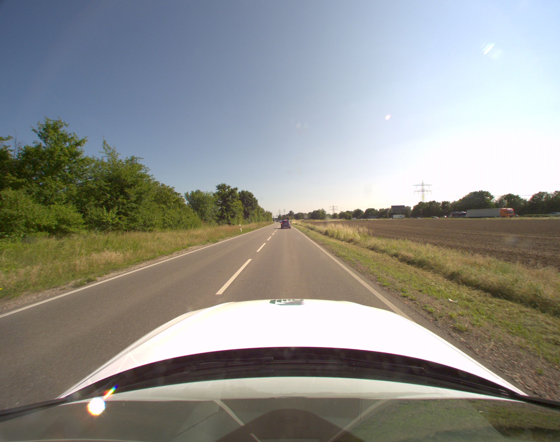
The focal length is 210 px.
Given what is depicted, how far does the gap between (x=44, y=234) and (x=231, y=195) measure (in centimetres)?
2551

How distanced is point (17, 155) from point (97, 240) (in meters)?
5.99

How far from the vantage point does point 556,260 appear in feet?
28.2

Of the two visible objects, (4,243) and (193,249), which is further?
(193,249)

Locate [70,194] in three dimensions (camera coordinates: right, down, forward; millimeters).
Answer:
(-10411, -1211, 10246)

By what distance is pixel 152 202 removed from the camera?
14.3m

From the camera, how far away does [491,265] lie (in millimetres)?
5348

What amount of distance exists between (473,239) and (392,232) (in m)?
12.6

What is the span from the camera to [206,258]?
8557 millimetres

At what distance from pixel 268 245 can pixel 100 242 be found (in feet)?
26.7

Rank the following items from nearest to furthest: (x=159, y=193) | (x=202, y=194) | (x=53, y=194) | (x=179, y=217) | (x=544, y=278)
(x=544, y=278) < (x=53, y=194) < (x=159, y=193) < (x=179, y=217) < (x=202, y=194)

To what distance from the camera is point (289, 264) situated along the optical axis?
7.13 m

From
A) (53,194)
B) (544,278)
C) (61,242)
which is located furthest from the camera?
(53,194)

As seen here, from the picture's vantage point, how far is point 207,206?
29.0 m

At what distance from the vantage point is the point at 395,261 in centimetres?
766

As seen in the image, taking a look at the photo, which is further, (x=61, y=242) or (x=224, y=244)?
(x=224, y=244)

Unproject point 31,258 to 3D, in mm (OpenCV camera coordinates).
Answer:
(-8464, 1292, 7018)

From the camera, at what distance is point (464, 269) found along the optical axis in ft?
18.0

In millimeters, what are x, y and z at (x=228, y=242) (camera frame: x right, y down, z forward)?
(-3928, 1600, 14821)

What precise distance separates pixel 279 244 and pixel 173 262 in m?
6.56

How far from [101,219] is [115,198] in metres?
1.83

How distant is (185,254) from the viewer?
956 cm

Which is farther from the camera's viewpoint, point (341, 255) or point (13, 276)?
point (341, 255)
